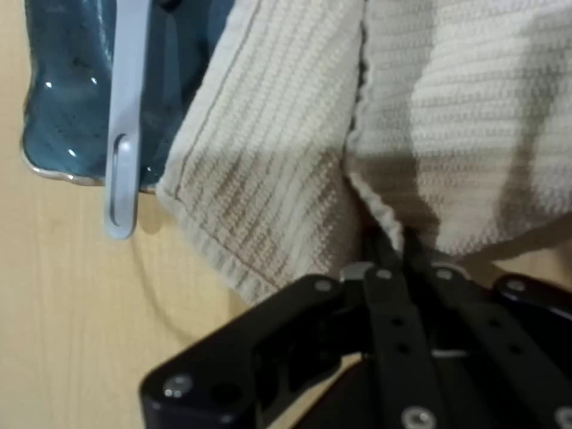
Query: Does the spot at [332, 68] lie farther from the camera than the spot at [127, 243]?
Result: No.
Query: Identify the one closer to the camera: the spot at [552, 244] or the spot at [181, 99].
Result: spot at [552, 244]
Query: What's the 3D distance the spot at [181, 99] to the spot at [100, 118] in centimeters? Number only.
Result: 4.0
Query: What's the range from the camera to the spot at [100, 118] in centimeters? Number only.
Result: 21.3
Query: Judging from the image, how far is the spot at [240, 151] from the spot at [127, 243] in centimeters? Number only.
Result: 13.1
